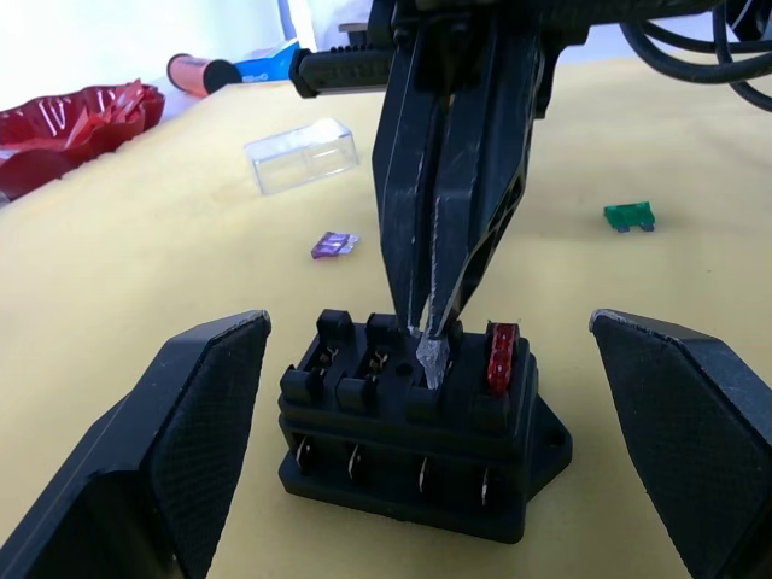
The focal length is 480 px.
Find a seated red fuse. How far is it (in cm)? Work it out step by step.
Location: (502, 358)
Edge pixels: (500, 396), (504, 324)
Size in the image = √((504 − 500)² + (396 − 324)²) = 72 px
Physical size ≈ 1.7 cm
Depth = focal length × physical size ÷ size in the image = 480 × 1.7 ÷ 72 = 11.3 cm
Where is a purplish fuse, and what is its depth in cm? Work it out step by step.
Location: (334, 244)
Edge pixels: (315, 245), (355, 245)
Size in the image = 355 − 315 = 40 px
Physical size ≈ 2.0 cm
Depth = focal length × physical size ÷ size in the image = 480 × 2.0 ÷ 40 = 24.0 cm
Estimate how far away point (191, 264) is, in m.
0.243
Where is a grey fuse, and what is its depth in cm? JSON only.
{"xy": [431, 358], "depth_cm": 10.9}
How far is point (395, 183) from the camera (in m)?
0.106
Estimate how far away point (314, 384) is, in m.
0.120
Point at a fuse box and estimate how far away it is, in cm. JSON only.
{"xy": [416, 423], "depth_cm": 10.9}
